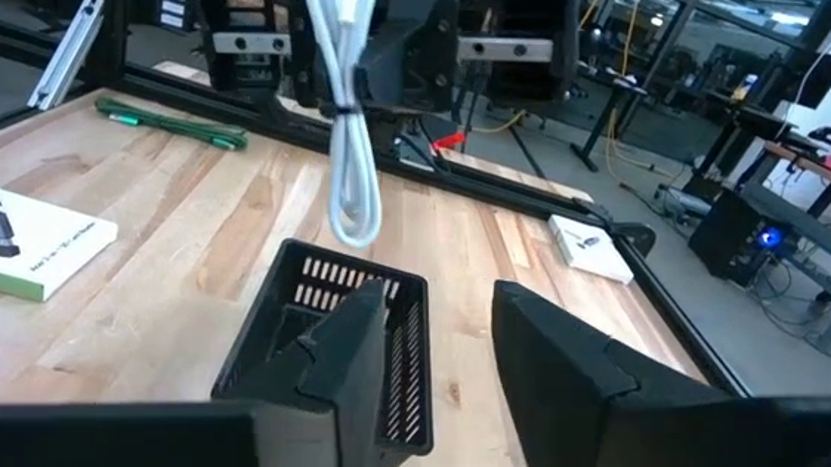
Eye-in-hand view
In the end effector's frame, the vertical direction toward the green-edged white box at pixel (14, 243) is down.
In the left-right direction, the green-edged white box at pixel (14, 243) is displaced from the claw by 26.9 cm to the left.
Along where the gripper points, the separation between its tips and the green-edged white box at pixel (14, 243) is 19.5 cm.
